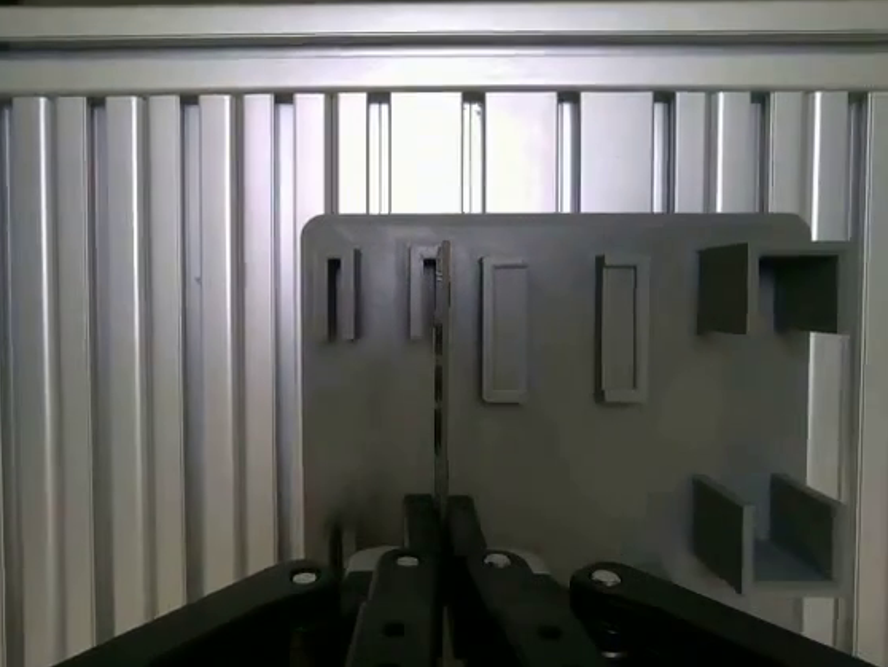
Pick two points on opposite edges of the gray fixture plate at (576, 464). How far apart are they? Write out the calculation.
Actual size ≈ 20.6 cm
Edges: (304, 421), (806, 421)
Size in the image = 806 − 304 = 502 px
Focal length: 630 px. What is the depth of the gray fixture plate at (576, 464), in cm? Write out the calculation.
Distance = focal length × actual size ÷ size in the image = 630 × 20.6 ÷ 502 = 25.9 cm
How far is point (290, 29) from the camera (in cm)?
25.9
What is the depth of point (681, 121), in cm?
25.9
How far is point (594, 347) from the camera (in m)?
0.253
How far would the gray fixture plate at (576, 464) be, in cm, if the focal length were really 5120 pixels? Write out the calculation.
Distance = focal length × actual size ÷ size in the image = 5120 × 20.6 ÷ 502 = 210.1 cm
